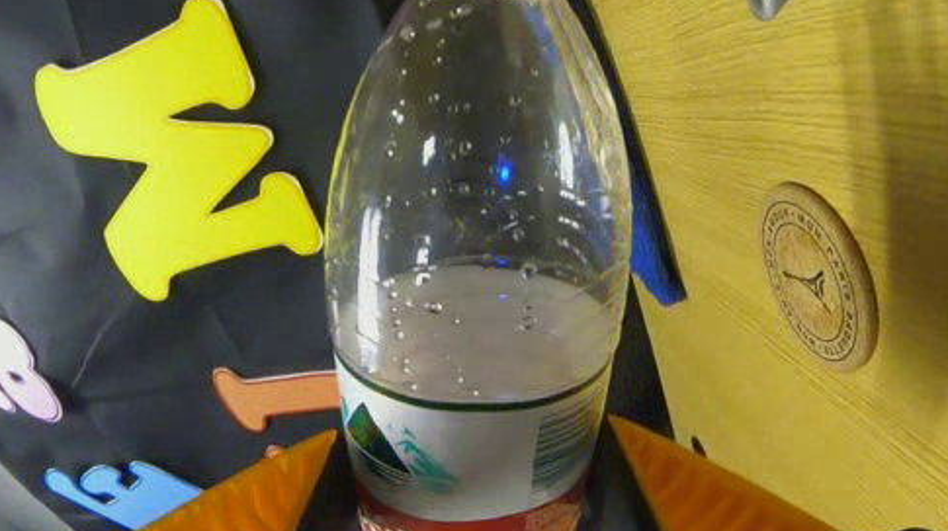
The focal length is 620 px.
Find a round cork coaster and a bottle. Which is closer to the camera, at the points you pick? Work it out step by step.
Round cork coaster: pixel (841, 295), depth: about 28.2 cm
Bottle: pixel (475, 204), depth: about 9.5 cm
Compare the depths: 9.5 < 28.2
Answer: bottle
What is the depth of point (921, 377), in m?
0.220
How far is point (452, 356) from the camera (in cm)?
9.6
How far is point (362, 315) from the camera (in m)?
0.102
